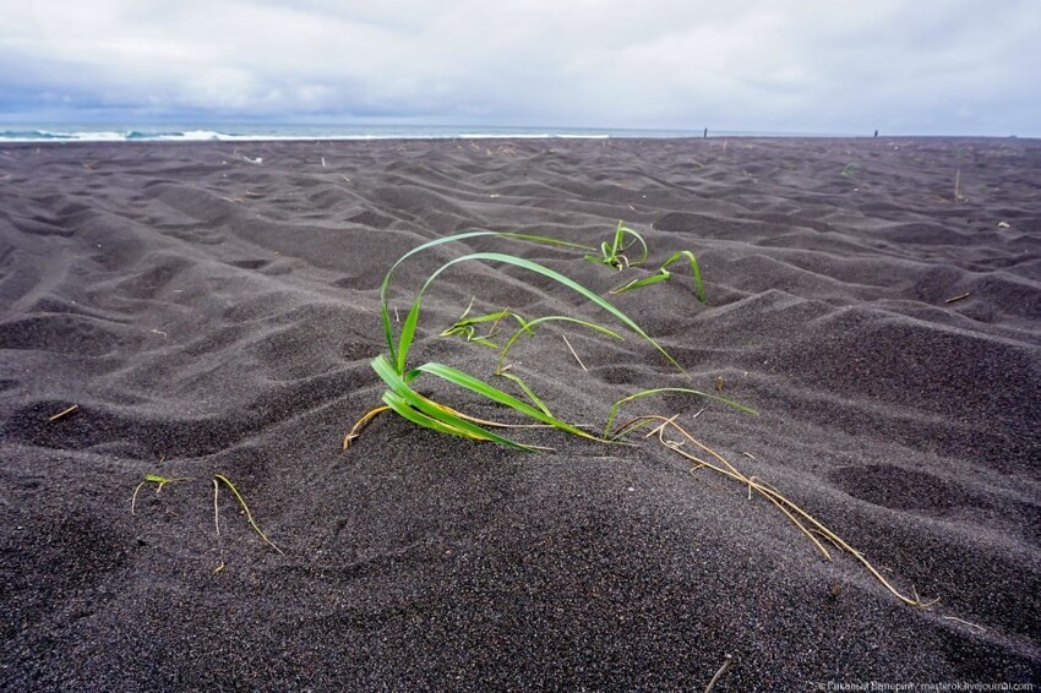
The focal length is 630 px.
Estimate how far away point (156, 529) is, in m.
0.632
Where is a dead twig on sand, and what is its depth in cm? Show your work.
Pixel: (769, 495)
Opposite edges: (642, 416), (931, 605)
Size in the image = √((931 − 642)² + (605 − 416)²) = 345 px
Physical size ≈ 36.3 cm
Depth = focal length × physical size / size in the image = 630 × 36.3 / 345 = 66.3 cm
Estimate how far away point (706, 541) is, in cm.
56.6
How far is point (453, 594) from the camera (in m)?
0.536
